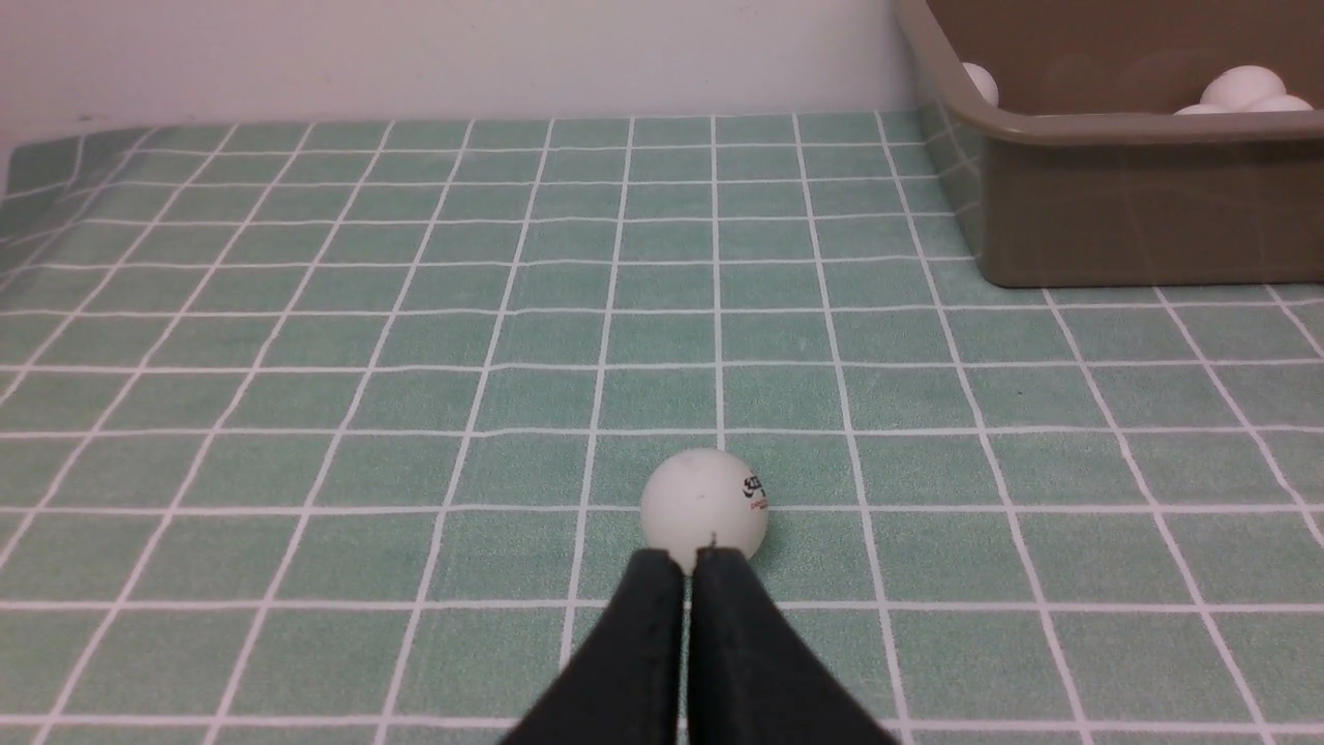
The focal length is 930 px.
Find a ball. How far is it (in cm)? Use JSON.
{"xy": [705, 498], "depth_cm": 26.8}
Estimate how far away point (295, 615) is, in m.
0.277
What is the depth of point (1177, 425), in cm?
32.7
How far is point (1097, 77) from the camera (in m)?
0.502
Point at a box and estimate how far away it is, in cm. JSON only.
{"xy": [1114, 195], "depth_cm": 34.8}
